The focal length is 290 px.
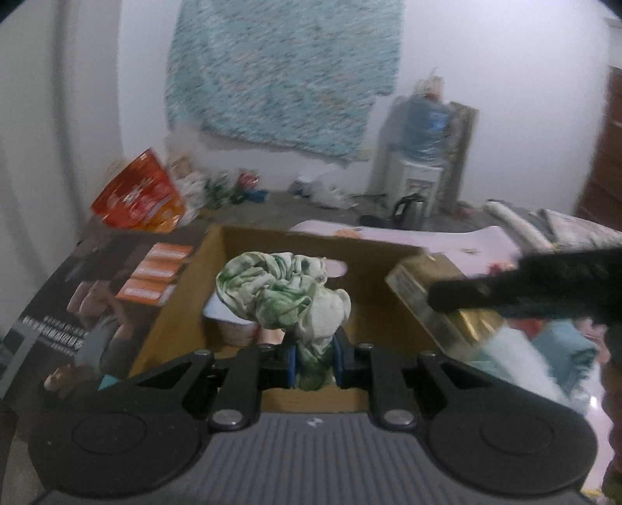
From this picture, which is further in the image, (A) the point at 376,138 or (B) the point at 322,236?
(A) the point at 376,138

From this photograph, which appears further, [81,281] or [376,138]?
[376,138]

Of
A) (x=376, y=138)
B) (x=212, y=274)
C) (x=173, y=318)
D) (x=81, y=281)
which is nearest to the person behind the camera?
(x=173, y=318)

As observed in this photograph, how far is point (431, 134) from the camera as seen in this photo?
4.803ft

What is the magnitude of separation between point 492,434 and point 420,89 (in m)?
1.867

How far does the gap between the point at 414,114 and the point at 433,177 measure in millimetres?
398

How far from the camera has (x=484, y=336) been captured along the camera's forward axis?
0.493ft

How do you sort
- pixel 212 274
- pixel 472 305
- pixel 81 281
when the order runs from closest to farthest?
pixel 472 305 → pixel 212 274 → pixel 81 281

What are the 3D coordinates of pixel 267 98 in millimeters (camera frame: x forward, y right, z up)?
(1532, -288, 1006)

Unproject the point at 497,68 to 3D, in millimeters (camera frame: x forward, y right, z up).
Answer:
(1326, 1225, 1317)

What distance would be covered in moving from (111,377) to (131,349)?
60 mm

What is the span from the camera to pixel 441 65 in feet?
4.487

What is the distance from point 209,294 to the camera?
1.144 ft

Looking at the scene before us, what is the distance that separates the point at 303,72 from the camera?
1.456m

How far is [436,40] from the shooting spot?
1.276 metres

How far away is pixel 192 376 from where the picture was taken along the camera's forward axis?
0.075 m

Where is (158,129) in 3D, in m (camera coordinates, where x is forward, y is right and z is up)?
(1.375, -0.910, 0.786)

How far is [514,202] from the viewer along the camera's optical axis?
1903 millimetres

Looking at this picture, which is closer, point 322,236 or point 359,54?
point 322,236

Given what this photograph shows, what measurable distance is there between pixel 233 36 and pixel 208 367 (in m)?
1.908

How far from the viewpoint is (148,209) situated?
1.199 meters

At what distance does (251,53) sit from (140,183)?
1013 mm

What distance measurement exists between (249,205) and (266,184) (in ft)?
0.798
